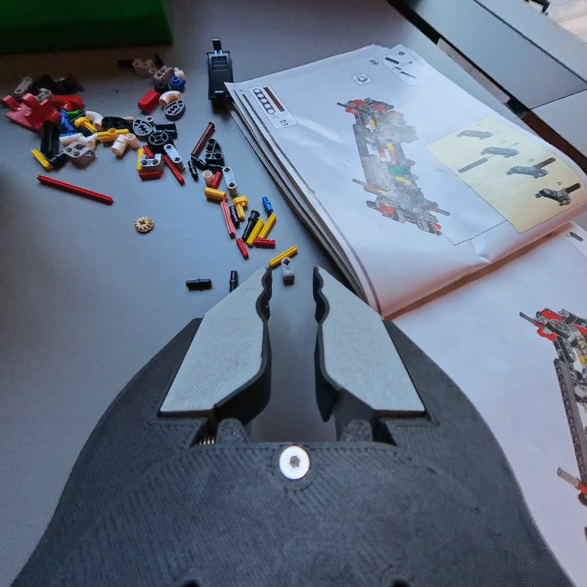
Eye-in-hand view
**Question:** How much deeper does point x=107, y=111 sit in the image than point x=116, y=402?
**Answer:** 162 millimeters.

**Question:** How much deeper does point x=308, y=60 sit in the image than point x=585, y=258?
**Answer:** 85 millimeters.

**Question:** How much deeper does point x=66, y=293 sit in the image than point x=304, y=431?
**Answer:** 24 millimeters.

